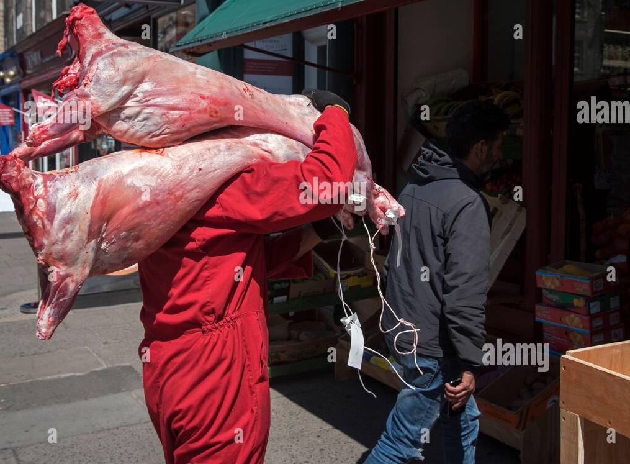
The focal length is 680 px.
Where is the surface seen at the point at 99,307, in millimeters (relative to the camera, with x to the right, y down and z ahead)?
(-2613, 919, 8366)

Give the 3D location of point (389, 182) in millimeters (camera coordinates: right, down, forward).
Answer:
(791, -527, 7214)

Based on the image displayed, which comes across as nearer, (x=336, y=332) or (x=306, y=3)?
(x=306, y=3)

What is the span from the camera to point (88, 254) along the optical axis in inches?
87.4

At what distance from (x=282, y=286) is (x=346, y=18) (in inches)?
83.3

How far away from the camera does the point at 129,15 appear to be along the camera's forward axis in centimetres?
1379

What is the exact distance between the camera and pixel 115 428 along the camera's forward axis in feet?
16.0

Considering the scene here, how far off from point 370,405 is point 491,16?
3.64m

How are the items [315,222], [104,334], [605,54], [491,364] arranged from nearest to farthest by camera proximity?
[315,222]
[491,364]
[605,54]
[104,334]

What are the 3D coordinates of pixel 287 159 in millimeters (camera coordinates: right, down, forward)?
(-99, -264, 2482)

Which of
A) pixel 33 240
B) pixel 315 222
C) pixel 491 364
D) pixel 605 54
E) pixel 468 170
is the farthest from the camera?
pixel 605 54

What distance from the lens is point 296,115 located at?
2577 millimetres

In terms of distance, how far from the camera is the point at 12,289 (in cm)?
932

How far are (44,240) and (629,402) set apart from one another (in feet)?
6.18

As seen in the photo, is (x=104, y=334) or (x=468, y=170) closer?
(x=468, y=170)

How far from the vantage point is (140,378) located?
5847mm

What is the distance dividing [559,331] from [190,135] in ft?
10.1

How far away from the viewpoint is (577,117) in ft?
16.8

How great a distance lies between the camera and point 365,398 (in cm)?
533

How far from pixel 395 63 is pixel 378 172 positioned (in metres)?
1.17

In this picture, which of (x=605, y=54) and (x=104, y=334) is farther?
(x=104, y=334)

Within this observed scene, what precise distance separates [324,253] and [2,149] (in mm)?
23071

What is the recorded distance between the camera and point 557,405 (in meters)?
4.04
